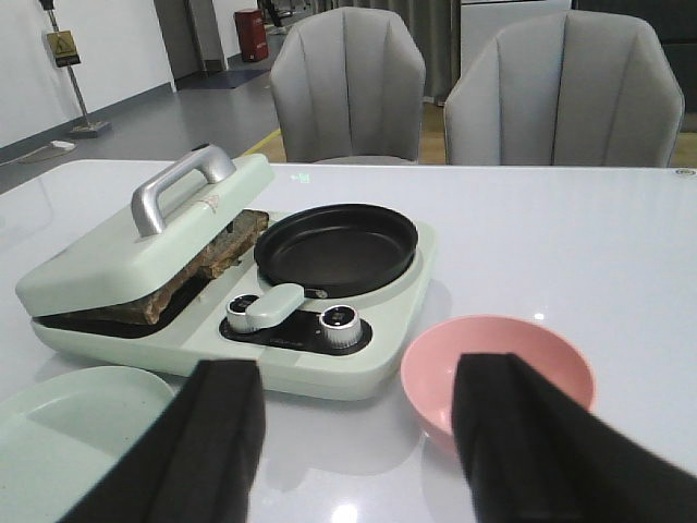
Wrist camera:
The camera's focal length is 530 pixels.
**Which is the closer of the two, the spot at pixel (456,228) or the spot at pixel (158,235)?**
spot at pixel (158,235)

**Compute the depth of the spot at pixel (60,366) in camera coordinates. Use cm. Number only.**
53.3

**In this picture, how far from the camera is the spot at pixel (560,442) in cm? Number only.**
7.9

**Give the 3D distance separating the spot at pixel (456,228) and the spot at pixel (286,445). Use cm. Number only.**
38.3

**Is it the spot at pixel (362,61) or the spot at pixel (286,445) that's closer to the camera?**
spot at pixel (286,445)

